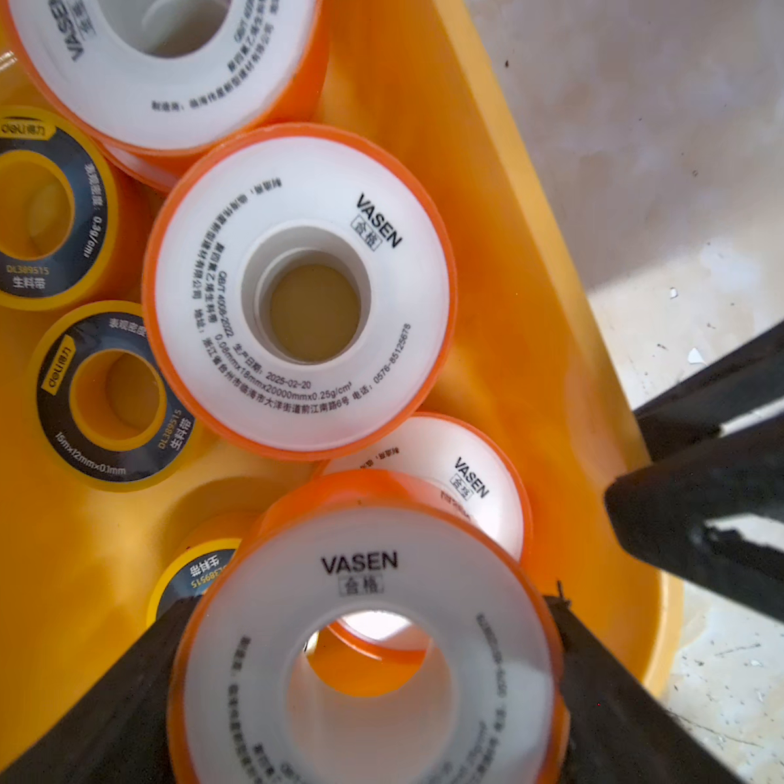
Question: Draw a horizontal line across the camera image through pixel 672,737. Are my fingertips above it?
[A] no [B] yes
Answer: [B]

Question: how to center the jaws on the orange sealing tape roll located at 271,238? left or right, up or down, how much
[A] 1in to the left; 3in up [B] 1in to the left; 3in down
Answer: [A]

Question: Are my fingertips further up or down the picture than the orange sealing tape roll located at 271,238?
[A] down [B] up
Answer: [A]

